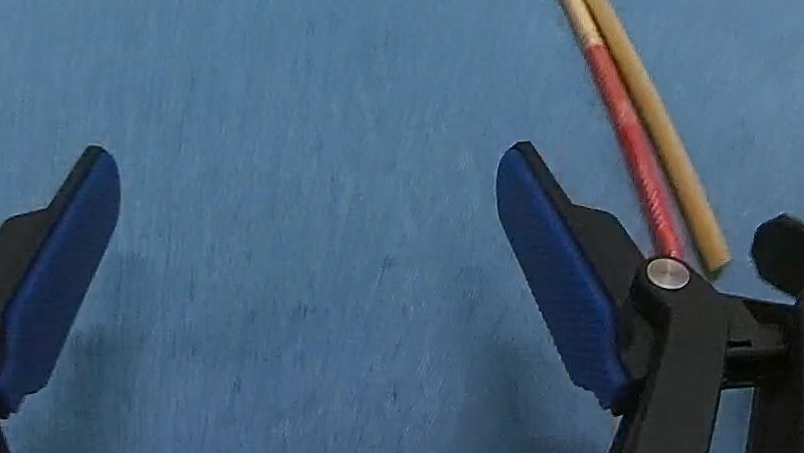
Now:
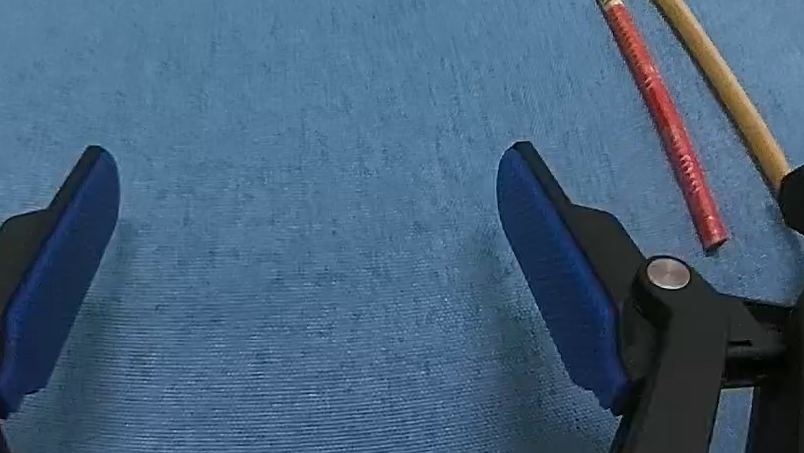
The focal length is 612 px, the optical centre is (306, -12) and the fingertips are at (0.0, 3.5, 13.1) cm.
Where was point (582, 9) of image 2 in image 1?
[562, 47]
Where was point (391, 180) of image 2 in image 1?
[362, 219]
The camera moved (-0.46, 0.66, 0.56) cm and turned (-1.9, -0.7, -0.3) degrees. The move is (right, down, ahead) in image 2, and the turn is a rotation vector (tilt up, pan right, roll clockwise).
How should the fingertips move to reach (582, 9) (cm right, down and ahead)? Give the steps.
Same point in image 1: (562, 47)
Lens distortion: too large to triangulate
Depth by eye ≈ 17.5 cm
Right of the camera ≈ 8.5 cm
Down from the camera ≈ 0.7 cm
From the fingertips = (right, down, depth) - fingertips = (8.5, 0.7, 17.5) - (0.0, 3.5, 13.1) = (8.5, -2.8, 4.4) cm
Is that point where the fingertips would close? no
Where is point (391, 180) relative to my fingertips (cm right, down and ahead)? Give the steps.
Same point in image 1: (362, 219)
Lens distortion: small
Without the rotation = (362, 219) rotated by (1.9, 0.7, 0.3) degrees = (368, 197)
Shift in x = 368 - 391 = -23 px
Pixels from centre = 368 - 306 = 62 px
Depth = (focal length × move right - pixels from centre × move ahead) / shift = (612 × (-0.46) - 62 × 0.56) / (-23) = (-281.52 - 34.72) / (-23) = -316.24 / (-23) = 13.7 cm
Right of the camera ≈ 2.0 cm
Down from the camera ≈ 4.5 cm
From the fingertips = (right, down, depth) - fingertips = (2.0, 4.5, 13.7) - (0.0, 3.5, 13.1) = (2.0, 1.0, 0.6) cm
Is that point where the fingertips would close? maybe
